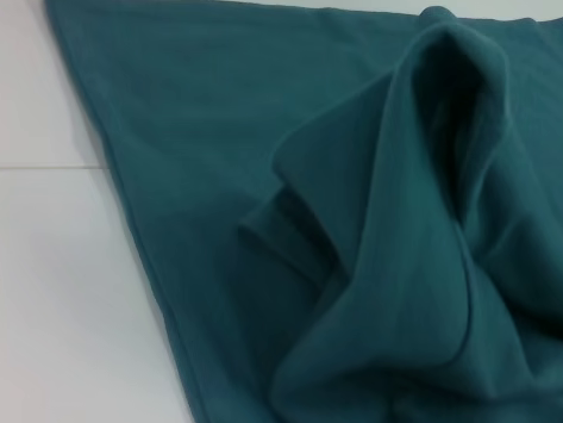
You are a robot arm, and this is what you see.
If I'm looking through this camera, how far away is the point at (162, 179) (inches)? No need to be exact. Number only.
13
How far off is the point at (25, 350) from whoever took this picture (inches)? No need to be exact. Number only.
9
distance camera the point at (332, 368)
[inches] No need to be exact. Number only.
9
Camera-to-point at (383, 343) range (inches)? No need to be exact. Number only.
9
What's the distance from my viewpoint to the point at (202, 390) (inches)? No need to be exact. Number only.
9
